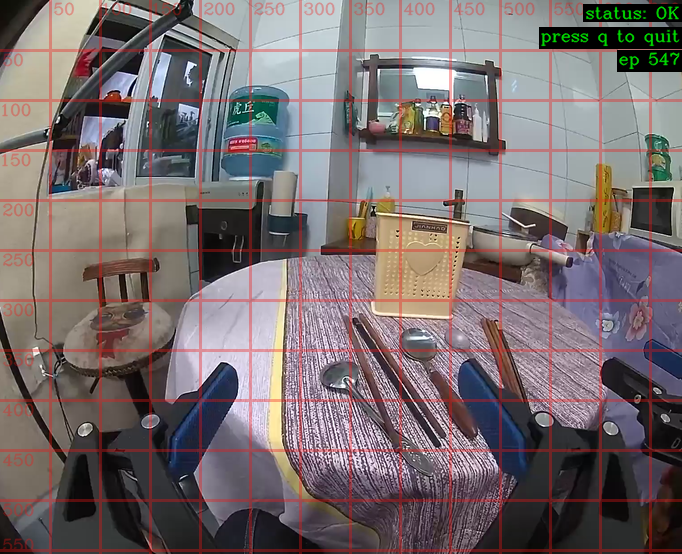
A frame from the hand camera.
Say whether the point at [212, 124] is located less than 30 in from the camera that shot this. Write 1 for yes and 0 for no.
0
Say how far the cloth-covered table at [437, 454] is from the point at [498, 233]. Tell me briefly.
Approximately 36.0 in.
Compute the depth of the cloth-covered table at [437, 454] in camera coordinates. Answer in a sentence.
Its depth is about 6.3 in.
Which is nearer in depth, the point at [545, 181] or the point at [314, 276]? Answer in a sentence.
That's the point at [314, 276].
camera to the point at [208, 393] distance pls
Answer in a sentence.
The depth is 3.3 in.
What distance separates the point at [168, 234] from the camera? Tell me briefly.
35.6 in or so.
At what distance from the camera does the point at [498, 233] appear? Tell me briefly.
Estimated at 34.2 in.
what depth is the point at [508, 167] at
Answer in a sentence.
It's roughly 45.5 in from the lens.
